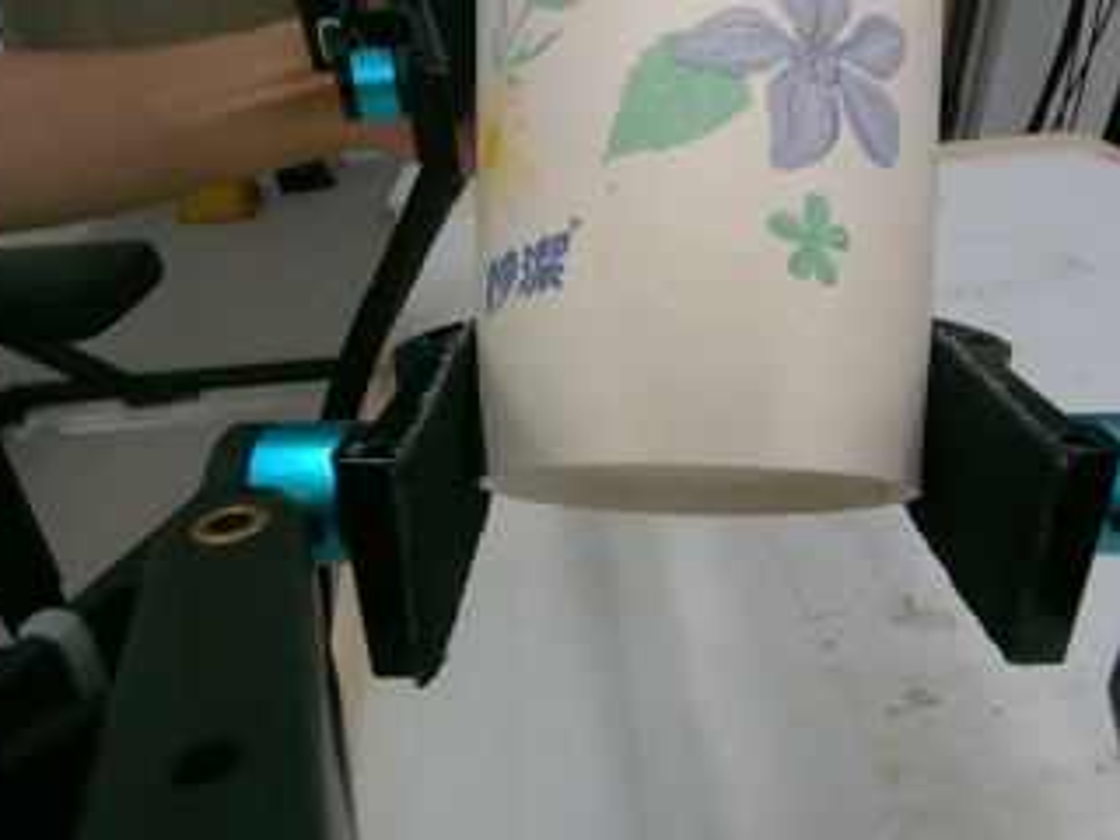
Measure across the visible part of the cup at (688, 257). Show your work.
Actual size ≈ 5.6 cm
Edge pixels: (477, 257), (932, 257)
Size in the image = 932 - 477 = 455 px
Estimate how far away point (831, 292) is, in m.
0.082
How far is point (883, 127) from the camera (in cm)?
8.5
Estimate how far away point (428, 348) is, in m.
0.098
